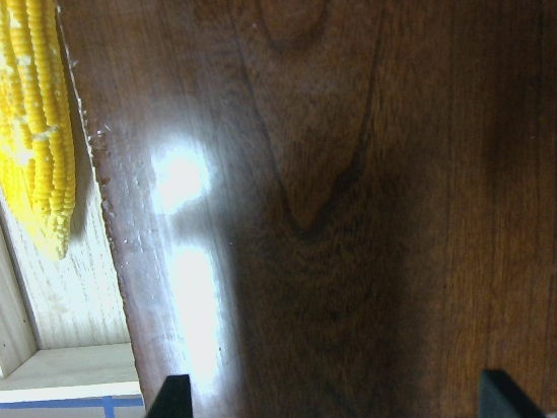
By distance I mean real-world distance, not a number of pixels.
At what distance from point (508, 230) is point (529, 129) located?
4.9 cm

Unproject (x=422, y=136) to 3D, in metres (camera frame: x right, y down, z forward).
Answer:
(0.067, -0.034, 0.217)

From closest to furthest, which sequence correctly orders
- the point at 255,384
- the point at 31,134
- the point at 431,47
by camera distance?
the point at 431,47, the point at 255,384, the point at 31,134

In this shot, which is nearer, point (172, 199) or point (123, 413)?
point (172, 199)

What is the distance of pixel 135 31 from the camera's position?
21.4 centimetres

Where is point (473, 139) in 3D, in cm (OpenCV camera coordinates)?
(9.0, -3.2, 21.6)

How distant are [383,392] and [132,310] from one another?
0.457 feet

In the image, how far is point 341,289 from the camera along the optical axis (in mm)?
237

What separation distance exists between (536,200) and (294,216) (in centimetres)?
11.6

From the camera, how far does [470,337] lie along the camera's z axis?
239mm

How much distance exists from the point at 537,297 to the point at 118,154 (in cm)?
21.8

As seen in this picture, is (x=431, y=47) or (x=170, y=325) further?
(x=170, y=325)

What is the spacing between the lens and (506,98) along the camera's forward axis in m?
0.21

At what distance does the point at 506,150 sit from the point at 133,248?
18.6 centimetres

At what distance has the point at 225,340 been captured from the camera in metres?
0.25

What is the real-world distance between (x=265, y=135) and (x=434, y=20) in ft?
0.30

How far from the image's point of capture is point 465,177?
0.721ft

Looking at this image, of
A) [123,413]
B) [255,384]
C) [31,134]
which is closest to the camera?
[255,384]

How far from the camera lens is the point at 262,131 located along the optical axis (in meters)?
0.22

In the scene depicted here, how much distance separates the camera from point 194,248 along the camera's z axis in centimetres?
23.7

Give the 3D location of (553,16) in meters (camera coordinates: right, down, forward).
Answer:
(0.120, -0.084, 0.201)

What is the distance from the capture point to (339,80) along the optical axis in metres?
0.21

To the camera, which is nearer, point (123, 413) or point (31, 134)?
point (31, 134)
